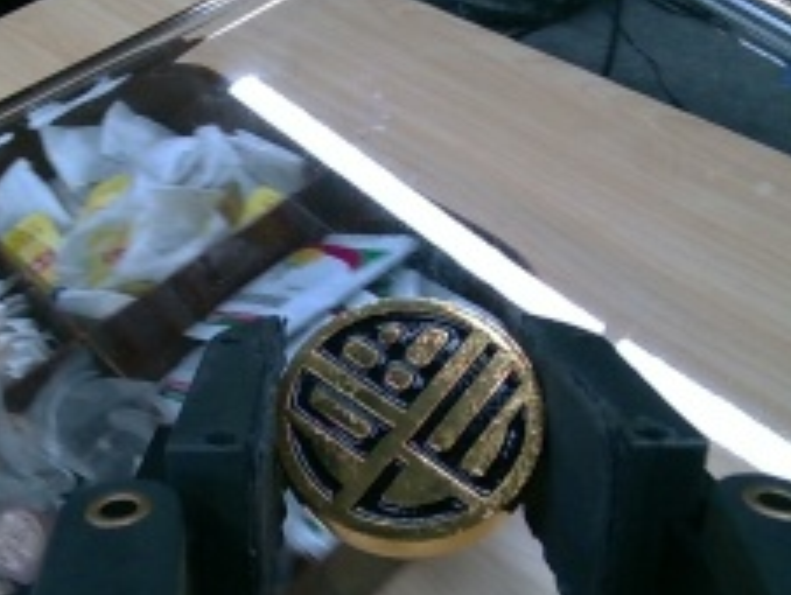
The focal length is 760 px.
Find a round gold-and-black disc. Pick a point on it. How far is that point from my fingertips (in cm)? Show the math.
Where the fingertips would meet: pixel (394, 366), depth ~ 11.2 cm
Round gold-and-black disc: pixel (411, 400), depth ~ 9.0 cm
Forward = object depth - fingertip depth = 9.0 - 11.2 = -2.2 cm
Right of the fingertips ~ 0.0 cm
Down from the fingertips ~ 0.3 cm
Distance = sqrt(forward**2 + right**2 + down**2) = sqrt((-2.2)**2 + 0.0**2 + 0.3**2) = 2.2 cm
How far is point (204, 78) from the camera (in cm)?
36.0
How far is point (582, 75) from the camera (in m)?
0.444
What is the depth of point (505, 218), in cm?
37.2
